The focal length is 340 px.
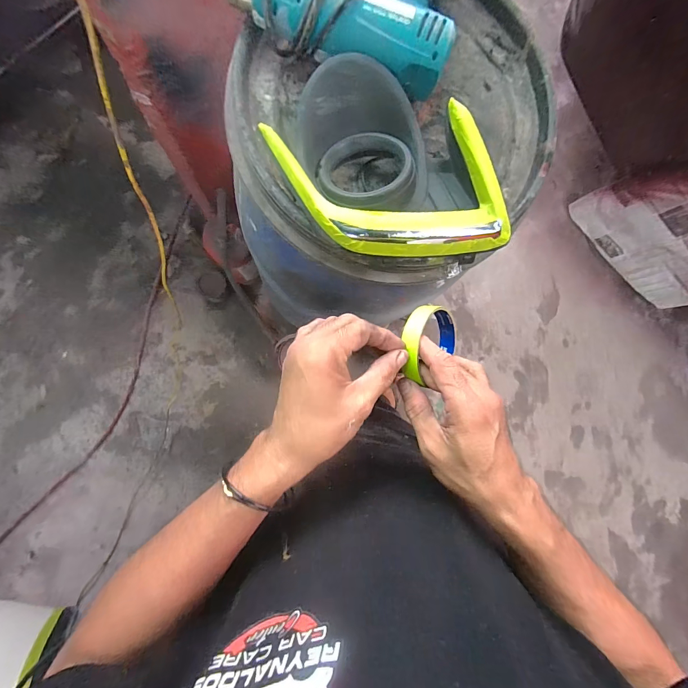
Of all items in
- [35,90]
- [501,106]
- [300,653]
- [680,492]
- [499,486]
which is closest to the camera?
[300,653]

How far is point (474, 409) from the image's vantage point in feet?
0.894

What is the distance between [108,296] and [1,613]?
936mm

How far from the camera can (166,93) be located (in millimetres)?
536

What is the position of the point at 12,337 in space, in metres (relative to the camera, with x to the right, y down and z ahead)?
(-1.155, -0.023, 1.176)

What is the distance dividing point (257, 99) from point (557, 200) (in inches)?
57.63

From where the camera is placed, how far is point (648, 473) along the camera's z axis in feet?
4.656

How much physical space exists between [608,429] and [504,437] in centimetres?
155.7

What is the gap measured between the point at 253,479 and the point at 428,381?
17.3cm

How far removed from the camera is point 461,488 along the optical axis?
28.3 cm

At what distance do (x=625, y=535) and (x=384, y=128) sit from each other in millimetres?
1829

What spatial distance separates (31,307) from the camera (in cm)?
119.8

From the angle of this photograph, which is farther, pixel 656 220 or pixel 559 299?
pixel 559 299

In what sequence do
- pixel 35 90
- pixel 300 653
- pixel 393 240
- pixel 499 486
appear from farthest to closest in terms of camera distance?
pixel 35 90 → pixel 393 240 → pixel 499 486 → pixel 300 653

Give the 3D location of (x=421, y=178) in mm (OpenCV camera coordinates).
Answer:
(88, -188, 382)

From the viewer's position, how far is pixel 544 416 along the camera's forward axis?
56.38 inches

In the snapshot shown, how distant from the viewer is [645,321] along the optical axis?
1507 mm

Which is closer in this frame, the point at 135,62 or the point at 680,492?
the point at 135,62

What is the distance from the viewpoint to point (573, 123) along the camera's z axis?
4.552ft

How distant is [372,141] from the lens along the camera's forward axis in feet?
1.232

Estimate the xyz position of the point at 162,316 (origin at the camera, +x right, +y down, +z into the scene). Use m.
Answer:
(-0.663, -0.102, 1.235)

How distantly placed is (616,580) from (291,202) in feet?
6.201
